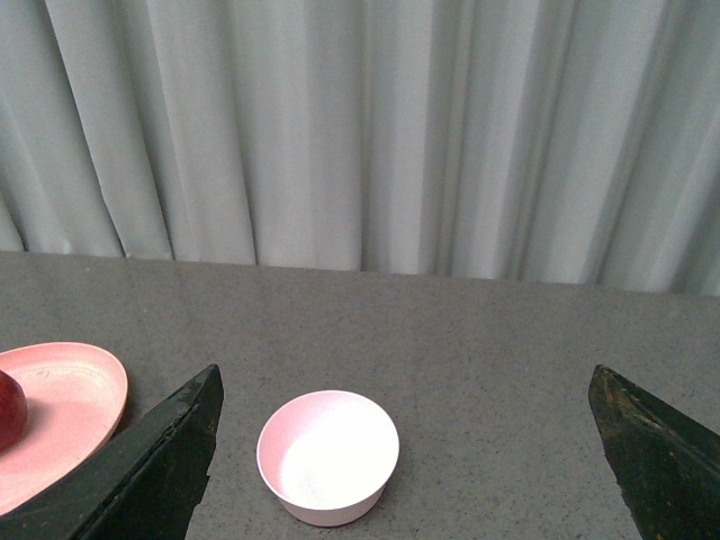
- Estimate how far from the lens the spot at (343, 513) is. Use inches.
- Approximately 13.6 inches.
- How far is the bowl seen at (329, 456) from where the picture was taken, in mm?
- I'd estimate 424 millimetres.
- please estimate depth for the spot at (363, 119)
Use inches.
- Roughly 24.9 inches from the viewpoint.
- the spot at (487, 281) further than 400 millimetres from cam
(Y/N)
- Y
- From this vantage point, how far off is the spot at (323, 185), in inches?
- Approximately 25.7 inches.
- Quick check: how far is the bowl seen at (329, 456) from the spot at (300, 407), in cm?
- Looks like 5.2 centimetres.
